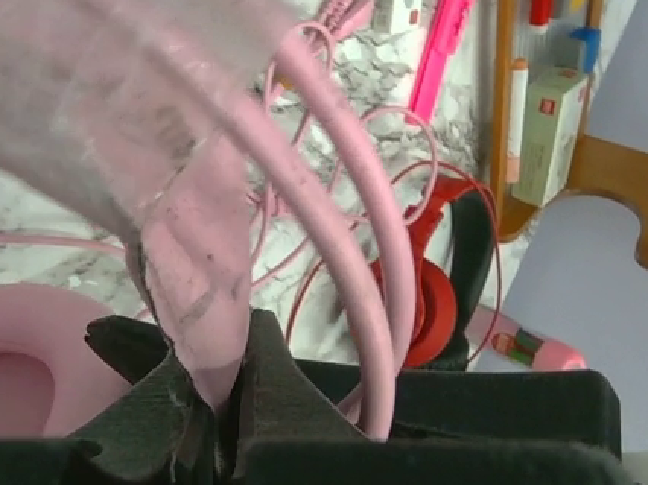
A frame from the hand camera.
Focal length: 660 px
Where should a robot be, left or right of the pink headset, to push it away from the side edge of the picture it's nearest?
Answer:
left
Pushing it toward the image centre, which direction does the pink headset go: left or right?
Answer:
right
